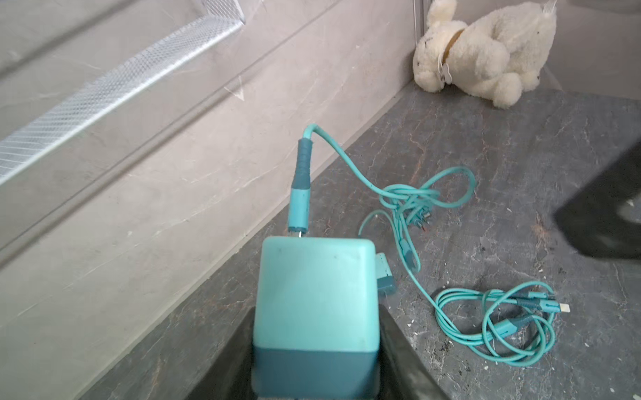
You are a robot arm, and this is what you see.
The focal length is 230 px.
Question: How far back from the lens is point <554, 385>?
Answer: 21.9 cm.

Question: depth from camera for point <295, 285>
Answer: 7.9 cm.

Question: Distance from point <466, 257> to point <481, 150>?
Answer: 18.7 cm.

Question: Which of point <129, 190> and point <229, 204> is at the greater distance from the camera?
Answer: Point <229, 204>.

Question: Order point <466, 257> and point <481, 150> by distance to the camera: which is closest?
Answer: Point <466, 257>.

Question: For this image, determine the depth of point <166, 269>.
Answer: 41.2 cm.

